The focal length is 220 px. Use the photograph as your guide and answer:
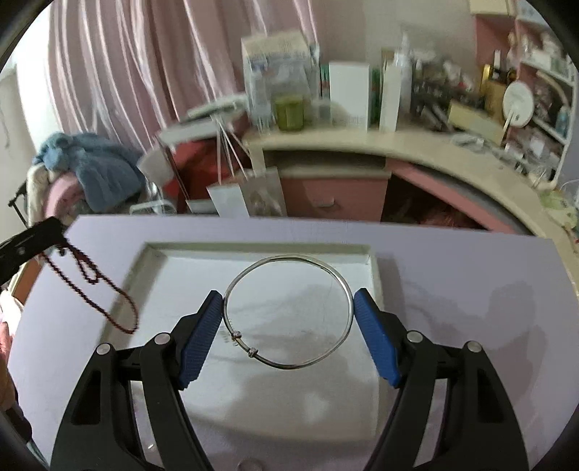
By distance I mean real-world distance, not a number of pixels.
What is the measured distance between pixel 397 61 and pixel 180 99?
2.848 feet

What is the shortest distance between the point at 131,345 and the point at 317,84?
68.8 centimetres

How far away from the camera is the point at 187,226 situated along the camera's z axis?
32.3cm

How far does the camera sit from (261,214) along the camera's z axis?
61.7 centimetres

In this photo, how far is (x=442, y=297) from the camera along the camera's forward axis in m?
0.191

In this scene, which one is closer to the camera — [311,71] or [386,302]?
[386,302]

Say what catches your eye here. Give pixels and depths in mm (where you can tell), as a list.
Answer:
- necklace (94,286)
- silver bangle (289,312)
- tray (373,275): 211 mm
- lilac board (452,290): 194 mm

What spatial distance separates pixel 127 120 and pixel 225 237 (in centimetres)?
106.4

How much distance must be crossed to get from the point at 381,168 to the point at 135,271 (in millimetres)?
616

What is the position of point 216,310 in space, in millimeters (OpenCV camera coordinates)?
(-34, 35, 97)

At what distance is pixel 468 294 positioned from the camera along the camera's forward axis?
0.185m

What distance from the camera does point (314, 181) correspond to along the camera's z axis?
619mm

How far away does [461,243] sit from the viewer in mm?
234

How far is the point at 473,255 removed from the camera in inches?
8.56

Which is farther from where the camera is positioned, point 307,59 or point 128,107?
point 128,107

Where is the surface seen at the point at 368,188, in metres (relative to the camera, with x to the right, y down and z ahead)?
(0.230, -0.137, 0.612)

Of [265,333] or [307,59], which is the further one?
[307,59]

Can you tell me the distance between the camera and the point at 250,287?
23.4 centimetres
